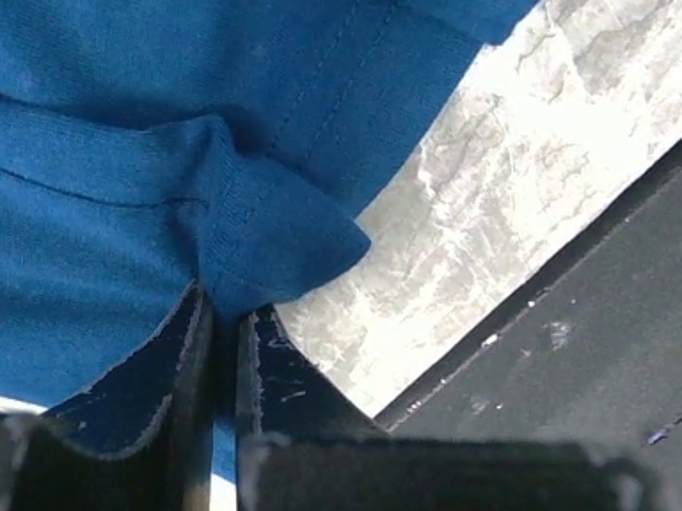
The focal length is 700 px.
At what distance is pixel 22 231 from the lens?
0.134 metres

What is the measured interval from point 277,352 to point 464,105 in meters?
0.066

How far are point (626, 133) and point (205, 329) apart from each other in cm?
9.8

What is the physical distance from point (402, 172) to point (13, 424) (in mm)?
119

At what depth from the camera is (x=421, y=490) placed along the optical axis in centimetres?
3.3

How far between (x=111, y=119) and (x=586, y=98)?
9.5 cm

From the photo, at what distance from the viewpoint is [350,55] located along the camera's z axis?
130 millimetres

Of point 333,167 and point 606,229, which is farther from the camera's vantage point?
point 606,229

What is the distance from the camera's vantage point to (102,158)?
0.129m

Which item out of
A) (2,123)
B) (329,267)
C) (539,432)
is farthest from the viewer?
(539,432)

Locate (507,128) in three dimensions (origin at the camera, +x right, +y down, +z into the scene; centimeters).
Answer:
(3.4, -2.6, 14.6)

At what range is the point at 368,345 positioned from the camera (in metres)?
0.170

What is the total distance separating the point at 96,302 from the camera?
146 millimetres

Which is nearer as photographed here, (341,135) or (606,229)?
(341,135)

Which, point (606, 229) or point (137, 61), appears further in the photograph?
point (606, 229)

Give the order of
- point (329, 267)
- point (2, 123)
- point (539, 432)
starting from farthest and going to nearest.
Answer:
point (539, 432) > point (329, 267) > point (2, 123)

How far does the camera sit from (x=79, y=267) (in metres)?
0.140

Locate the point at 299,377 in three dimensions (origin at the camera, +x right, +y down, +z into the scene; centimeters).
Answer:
(-0.6, 1.7, 9.6)

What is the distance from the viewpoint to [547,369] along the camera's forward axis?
183mm

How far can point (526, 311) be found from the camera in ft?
0.565

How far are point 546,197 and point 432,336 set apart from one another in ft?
0.138

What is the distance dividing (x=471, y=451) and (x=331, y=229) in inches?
4.31

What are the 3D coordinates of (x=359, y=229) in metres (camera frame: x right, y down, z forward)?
(0.004, -0.005, 0.147)
